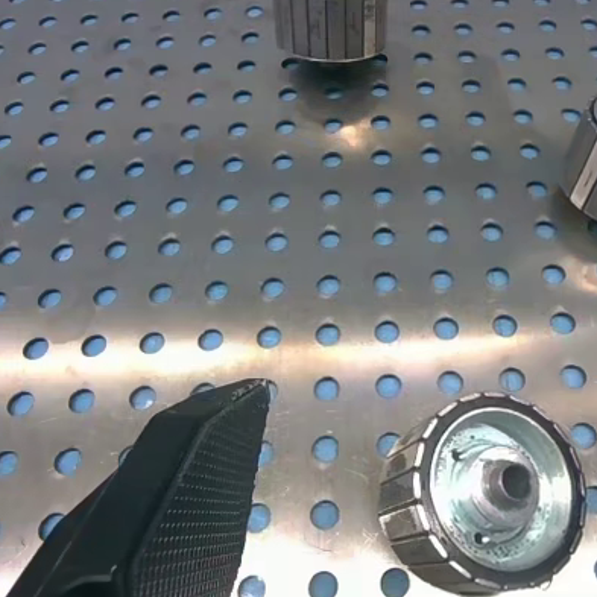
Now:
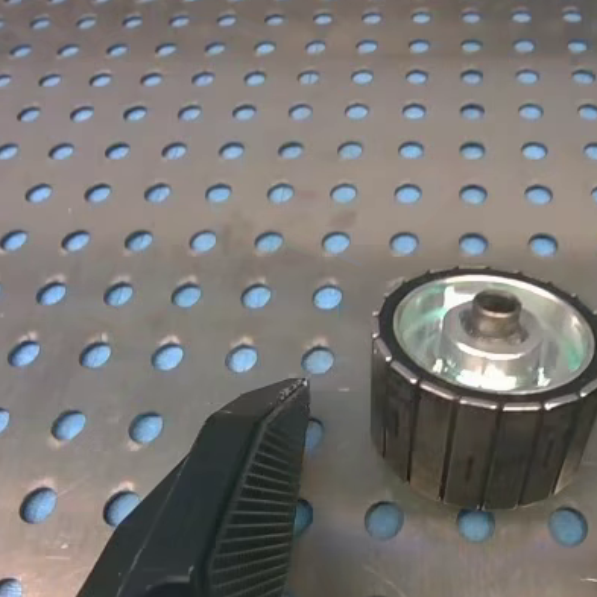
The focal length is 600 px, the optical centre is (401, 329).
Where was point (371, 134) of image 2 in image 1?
out of view
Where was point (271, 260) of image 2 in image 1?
out of view
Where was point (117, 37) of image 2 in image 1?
out of view
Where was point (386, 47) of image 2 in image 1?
out of view
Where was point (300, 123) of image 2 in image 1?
out of view
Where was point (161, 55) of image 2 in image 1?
out of view
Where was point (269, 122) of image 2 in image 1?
out of view
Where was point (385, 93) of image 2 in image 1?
out of view
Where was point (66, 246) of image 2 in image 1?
out of view
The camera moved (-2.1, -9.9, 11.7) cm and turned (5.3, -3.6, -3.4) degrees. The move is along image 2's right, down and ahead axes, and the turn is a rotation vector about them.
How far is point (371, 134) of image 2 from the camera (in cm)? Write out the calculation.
Same point in image 1: out of view, so can't triangulate
Estimated depth ≈ 16.4 cm
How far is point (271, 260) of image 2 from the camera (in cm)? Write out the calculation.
Same point in image 1: out of view, so can't triangulate
Estimated depth ≈ 13.9 cm
